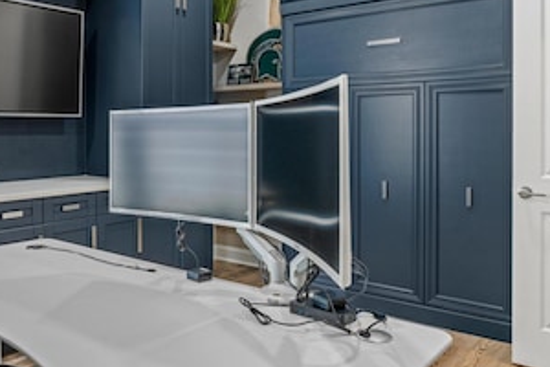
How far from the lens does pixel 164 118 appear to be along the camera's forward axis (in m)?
2.00

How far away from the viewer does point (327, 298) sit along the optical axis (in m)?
1.45

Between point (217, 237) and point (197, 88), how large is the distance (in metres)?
1.55

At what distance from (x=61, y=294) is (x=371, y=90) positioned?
8.38ft

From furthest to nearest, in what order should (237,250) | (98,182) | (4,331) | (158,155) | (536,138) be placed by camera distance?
(237,250) → (98,182) → (536,138) → (158,155) → (4,331)

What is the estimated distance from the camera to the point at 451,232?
11.2 feet

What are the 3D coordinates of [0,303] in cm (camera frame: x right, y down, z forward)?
(-76, 33, 147)

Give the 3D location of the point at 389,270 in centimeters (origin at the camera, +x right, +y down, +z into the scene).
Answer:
(70, 54, 366)

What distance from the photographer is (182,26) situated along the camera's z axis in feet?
12.5

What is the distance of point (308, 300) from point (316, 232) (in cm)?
22

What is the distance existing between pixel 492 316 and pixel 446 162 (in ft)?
2.93

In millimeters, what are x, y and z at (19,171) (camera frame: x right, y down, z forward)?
(-1673, -77, 3432)

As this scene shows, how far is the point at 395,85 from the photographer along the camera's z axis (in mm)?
3521

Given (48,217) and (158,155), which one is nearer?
(158,155)

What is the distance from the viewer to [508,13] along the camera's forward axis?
3.15 metres

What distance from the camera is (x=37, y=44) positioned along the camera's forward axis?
3.29 meters

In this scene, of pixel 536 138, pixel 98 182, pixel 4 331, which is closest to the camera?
pixel 4 331

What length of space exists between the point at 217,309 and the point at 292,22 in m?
2.83

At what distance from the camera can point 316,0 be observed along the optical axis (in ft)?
12.3

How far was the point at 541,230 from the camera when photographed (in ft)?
9.55

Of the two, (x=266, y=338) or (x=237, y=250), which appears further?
(x=237, y=250)

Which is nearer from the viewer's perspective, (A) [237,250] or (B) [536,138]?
(B) [536,138]

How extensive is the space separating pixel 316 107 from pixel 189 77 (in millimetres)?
2744
